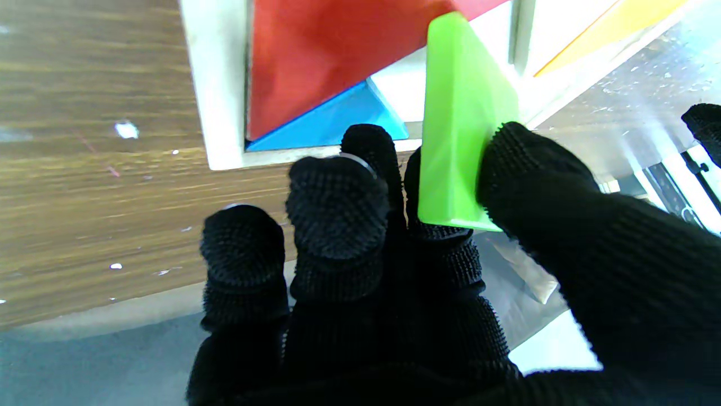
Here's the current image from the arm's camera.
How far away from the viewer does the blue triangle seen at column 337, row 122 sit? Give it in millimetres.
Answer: 104 mm.
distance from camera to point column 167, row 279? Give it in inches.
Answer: 10.2 in.
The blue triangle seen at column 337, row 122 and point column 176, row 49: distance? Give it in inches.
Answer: 1.9 in.
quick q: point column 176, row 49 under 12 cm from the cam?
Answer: Yep.
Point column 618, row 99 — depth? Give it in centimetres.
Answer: 20.3 cm.
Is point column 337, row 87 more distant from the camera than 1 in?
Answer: Yep.
